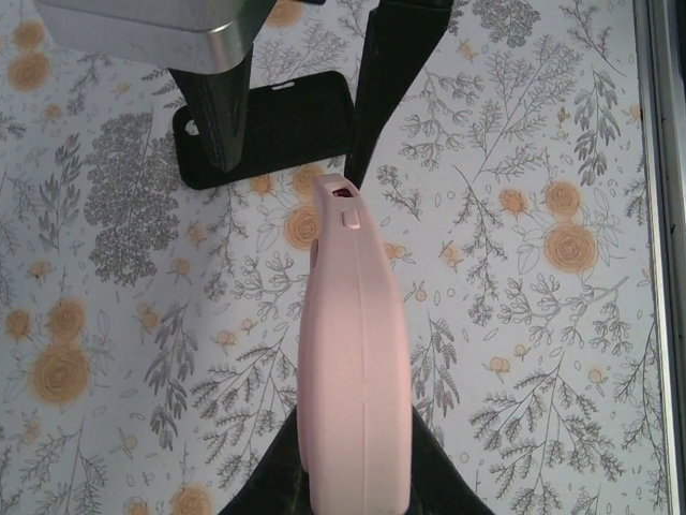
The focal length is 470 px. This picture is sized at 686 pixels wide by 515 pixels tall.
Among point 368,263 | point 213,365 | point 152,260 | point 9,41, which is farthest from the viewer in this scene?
point 9,41

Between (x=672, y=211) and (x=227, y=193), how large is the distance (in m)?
0.354

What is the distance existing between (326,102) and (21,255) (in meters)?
0.281

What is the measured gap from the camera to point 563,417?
1.063ft

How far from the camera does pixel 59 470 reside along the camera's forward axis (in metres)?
0.334

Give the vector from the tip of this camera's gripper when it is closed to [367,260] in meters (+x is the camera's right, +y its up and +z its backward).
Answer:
(0.001, 0.034, 0.021)

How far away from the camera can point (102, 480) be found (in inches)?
13.00

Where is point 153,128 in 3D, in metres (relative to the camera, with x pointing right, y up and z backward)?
(-0.164, 0.112, -0.402)

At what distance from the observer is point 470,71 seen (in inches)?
15.71

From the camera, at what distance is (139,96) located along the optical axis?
1.347 feet

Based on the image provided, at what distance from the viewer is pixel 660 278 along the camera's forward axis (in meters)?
0.345

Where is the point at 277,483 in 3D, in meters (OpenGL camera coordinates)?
(-0.009, -0.031, -0.065)

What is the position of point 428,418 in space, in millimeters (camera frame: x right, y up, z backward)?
(60, -114, -329)

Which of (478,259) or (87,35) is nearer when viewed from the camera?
(87,35)

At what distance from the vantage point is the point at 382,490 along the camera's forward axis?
0.061 m

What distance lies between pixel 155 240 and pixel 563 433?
1.111ft

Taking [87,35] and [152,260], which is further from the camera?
[152,260]

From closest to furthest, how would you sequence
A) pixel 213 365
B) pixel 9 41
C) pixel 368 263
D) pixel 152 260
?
1. pixel 368 263
2. pixel 213 365
3. pixel 152 260
4. pixel 9 41

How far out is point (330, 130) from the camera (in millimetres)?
387

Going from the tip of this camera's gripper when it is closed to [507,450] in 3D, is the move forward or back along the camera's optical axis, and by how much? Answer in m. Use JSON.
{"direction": "forward", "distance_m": 0.225}

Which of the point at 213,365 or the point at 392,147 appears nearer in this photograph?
the point at 213,365

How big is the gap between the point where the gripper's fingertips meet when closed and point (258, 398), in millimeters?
261

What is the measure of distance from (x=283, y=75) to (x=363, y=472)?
1.310ft

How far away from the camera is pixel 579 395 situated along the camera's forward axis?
0.327 m

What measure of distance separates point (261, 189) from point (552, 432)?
285mm

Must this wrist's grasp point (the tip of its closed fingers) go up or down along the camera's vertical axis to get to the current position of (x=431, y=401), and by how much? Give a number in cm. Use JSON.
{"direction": "down", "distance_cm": 6.9}

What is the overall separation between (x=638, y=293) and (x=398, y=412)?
0.353m
